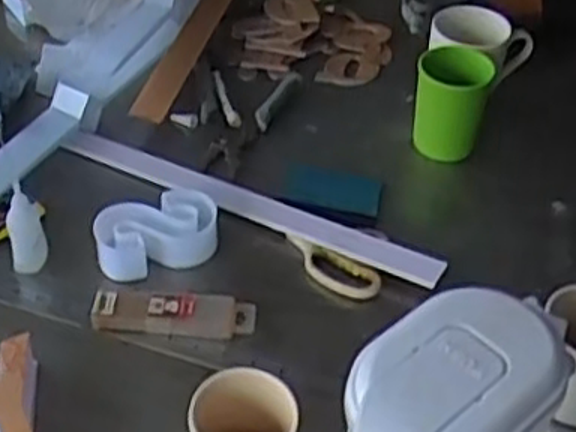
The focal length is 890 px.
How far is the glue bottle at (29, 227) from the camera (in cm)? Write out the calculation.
Edge pixels: (17, 180), (33, 274)
Real size ≈ 8.6 cm
Size in pixels = √((33 − 17)² + (274 − 180)²) = 95 px
Depth = focal length × real size / size in pixels = 890 × 8.6 / 95 = 80.6 cm
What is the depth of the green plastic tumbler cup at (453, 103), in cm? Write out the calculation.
Edge pixels: (453, 44), (453, 163)
Real size ≈ 12.5 cm
Size in pixels = 163 − 44 = 119 px
Depth = focal length × real size / size in pixels = 890 × 12.5 / 119 = 93.5 cm
